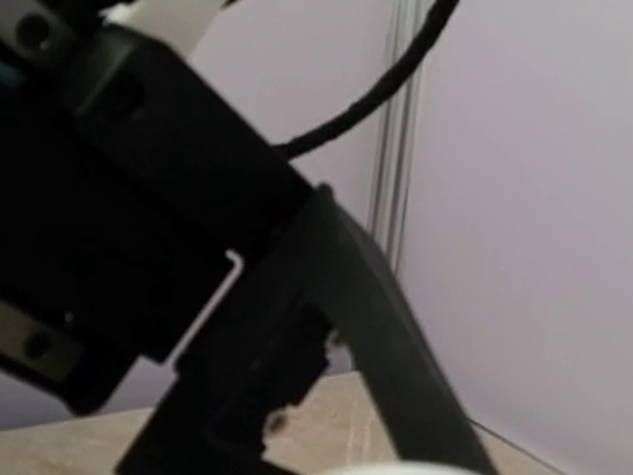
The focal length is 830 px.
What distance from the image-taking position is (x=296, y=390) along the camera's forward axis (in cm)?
15.8

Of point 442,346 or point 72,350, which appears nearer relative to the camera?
point 72,350

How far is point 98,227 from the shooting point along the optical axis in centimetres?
14.9

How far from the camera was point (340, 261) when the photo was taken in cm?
14.9

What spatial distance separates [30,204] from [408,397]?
7.1cm

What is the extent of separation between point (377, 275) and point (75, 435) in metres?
0.65

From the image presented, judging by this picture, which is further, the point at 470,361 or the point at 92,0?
the point at 470,361

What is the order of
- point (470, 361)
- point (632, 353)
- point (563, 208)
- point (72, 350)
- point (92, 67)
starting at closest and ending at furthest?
point (92, 67) → point (72, 350) → point (632, 353) → point (563, 208) → point (470, 361)

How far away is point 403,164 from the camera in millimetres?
954

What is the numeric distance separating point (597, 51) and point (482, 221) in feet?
0.72

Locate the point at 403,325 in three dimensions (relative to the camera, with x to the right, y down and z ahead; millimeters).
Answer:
(14, 14, 135)

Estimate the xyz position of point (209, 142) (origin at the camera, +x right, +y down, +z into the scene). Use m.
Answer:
(-0.019, -0.017, 0.146)

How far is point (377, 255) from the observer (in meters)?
0.16

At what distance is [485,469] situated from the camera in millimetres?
116

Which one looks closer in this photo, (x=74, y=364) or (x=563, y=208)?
(x=74, y=364)

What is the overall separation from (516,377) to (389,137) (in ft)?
1.02

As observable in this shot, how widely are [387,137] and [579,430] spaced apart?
394 mm

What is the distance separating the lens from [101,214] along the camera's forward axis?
5.84 inches

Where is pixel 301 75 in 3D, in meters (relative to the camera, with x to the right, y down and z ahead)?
(-0.017, -0.171, 0.879)

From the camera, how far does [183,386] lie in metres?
0.16

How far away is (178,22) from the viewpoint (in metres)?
0.15

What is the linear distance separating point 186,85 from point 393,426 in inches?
2.56

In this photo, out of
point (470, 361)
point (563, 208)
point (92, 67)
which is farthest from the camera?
point (470, 361)
